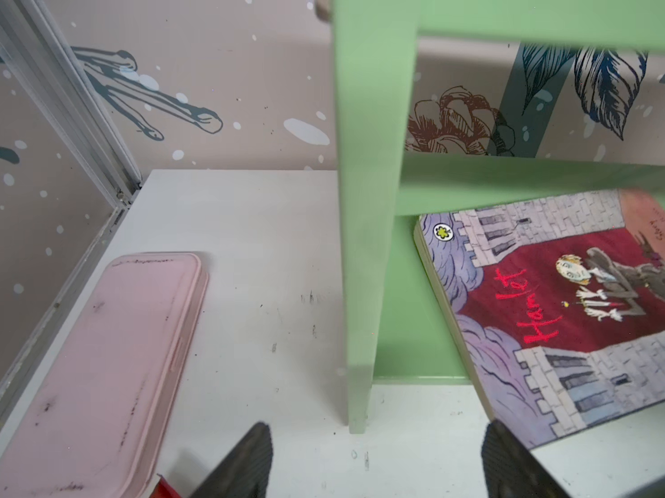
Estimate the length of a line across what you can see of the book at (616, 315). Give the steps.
Physical span ≈ 13.4 cm
Opposite edges: (573, 194), (648, 405)
Apparent span = √((648 - 573)² + (405 - 194)²) = 224 px
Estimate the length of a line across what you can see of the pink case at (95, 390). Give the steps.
Physical span ≈ 9.9 cm
Opposite edges: (51, 367), (164, 428)
Apparent span = √((164 - 51)² + (428 - 367)²) = 128 px
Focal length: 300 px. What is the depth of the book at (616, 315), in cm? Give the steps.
Distance = focal length × physical span / apparent span = 300 × 13.4 / 224 = 17.9 cm
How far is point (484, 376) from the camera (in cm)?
14.9
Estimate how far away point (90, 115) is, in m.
0.377
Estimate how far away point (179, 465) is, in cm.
22.9
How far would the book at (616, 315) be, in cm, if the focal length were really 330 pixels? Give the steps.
Distance = focal length × physical span / apparent span = 330 × 13.4 / 224 = 19.7 cm
